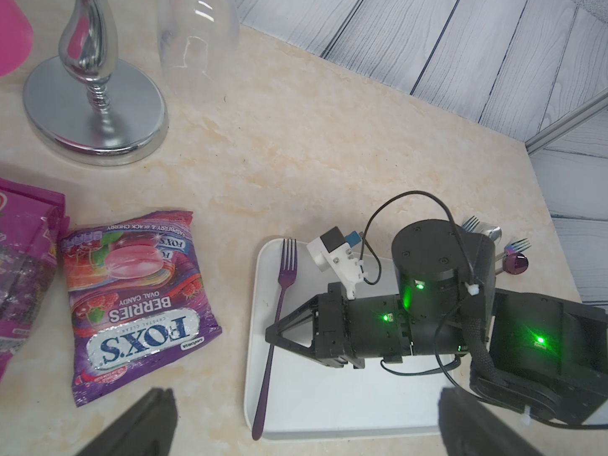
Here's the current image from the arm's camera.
The Euclidean distance from the gripper fingertips to the purple fork located at (287,273) is 26.6 centimeters.
